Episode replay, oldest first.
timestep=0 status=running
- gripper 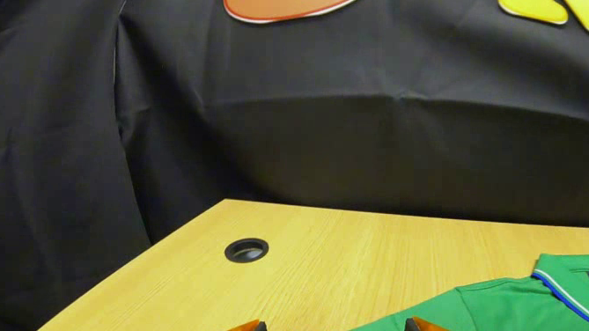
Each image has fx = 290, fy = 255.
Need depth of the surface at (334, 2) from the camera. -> 358 millimeters
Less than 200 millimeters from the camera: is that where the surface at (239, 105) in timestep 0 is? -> No
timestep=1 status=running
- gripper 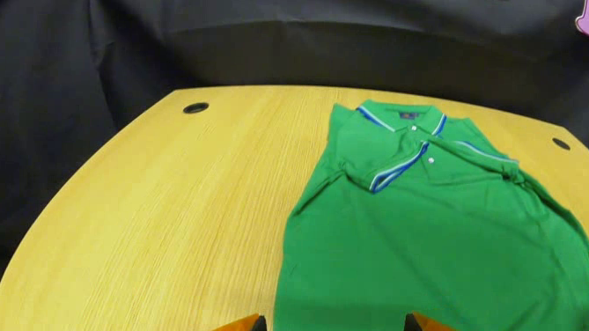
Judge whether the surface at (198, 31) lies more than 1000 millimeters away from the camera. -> No
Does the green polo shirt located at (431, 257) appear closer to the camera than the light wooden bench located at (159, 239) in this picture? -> Yes
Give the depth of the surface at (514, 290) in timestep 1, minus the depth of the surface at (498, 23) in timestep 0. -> -95 millimeters
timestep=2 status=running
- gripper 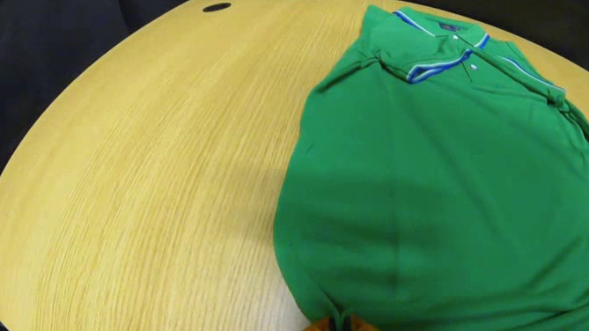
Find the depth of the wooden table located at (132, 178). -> 196 millimeters
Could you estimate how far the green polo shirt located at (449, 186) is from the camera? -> 169 millimeters
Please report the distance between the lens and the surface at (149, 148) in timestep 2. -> 214 millimeters
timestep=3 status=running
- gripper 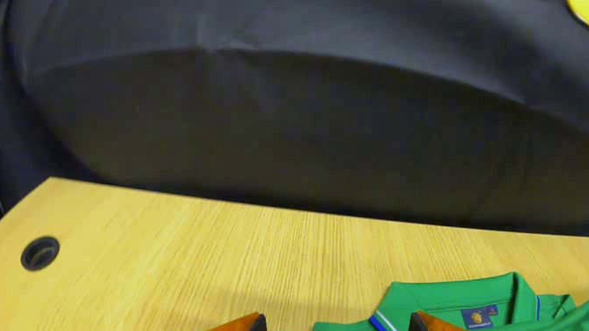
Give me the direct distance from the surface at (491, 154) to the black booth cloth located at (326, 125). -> 180 millimeters
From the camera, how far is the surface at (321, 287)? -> 202 millimeters
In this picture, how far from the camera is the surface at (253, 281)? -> 203 millimeters
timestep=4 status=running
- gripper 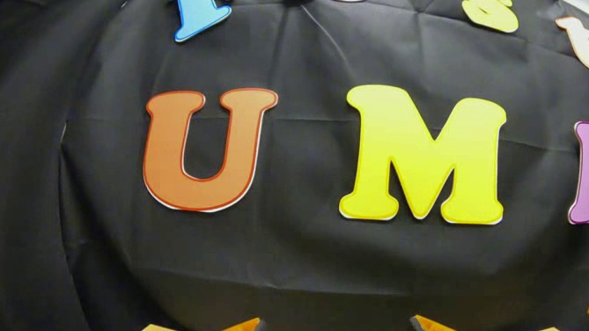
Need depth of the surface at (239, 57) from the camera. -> 672 millimeters
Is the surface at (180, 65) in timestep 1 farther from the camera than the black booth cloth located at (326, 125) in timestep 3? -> Yes
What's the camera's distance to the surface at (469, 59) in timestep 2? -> 288 millimeters
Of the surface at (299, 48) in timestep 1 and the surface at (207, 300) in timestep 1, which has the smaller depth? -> The surface at (207, 300) in timestep 1
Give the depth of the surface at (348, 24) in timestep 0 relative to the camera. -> 353 millimeters
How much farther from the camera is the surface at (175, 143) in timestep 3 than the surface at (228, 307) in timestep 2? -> 150 millimeters
